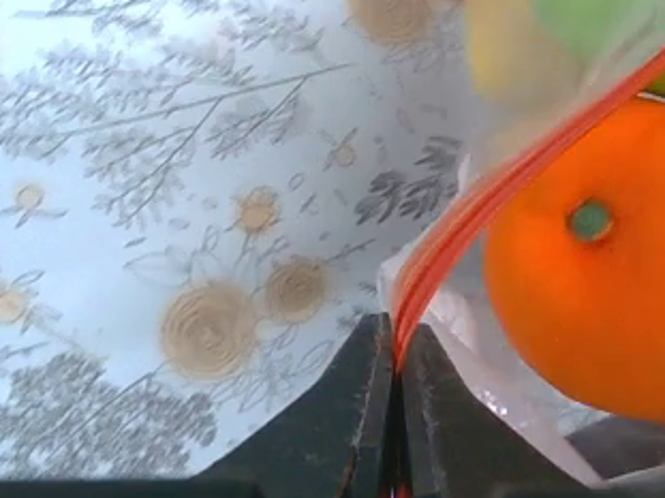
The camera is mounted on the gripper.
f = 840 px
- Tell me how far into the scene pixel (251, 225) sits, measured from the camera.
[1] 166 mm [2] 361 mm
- [2] 361 mm
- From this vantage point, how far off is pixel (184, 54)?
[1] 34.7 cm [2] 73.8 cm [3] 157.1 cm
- [1] 34.7 cm
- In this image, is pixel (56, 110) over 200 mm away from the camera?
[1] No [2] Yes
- [2] Yes
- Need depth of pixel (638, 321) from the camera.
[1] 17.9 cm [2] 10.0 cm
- [1] 17.9 cm
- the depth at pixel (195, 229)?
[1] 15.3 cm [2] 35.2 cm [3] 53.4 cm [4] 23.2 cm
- [2] 35.2 cm
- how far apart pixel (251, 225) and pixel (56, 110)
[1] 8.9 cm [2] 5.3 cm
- [1] 8.9 cm
